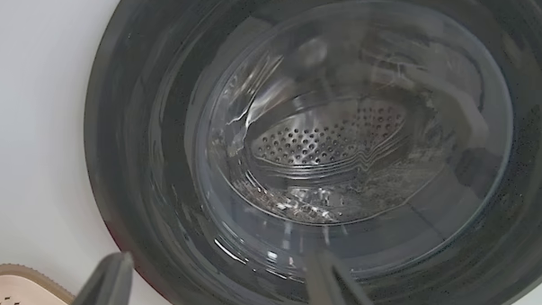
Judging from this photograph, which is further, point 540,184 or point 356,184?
point 356,184

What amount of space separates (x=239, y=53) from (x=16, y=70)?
0.240 meters

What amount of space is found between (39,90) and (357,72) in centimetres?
33.8

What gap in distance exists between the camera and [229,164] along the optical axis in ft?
1.718

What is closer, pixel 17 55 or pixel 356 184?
pixel 17 55

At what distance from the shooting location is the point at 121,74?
1.446 ft

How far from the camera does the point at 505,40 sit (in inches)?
16.64

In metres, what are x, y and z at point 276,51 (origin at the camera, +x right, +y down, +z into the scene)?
(0.004, -0.098, 0.466)

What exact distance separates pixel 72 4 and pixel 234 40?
161 mm

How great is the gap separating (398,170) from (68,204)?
0.402 metres

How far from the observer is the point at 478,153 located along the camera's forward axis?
486 millimetres

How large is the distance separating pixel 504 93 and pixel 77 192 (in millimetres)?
470

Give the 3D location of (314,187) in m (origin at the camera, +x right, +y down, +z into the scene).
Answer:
(0.052, 0.044, 0.553)

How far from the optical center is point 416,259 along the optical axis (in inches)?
21.52

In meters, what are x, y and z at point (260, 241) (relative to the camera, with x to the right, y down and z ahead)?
(-0.014, 0.113, 0.558)

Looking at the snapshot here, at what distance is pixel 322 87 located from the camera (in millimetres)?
496

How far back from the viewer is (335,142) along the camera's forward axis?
0.531 meters

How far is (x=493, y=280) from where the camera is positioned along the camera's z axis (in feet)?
1.670

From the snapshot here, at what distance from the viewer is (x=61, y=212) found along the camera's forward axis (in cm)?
53.7

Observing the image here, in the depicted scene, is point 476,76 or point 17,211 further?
point 17,211

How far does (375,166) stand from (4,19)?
428 millimetres
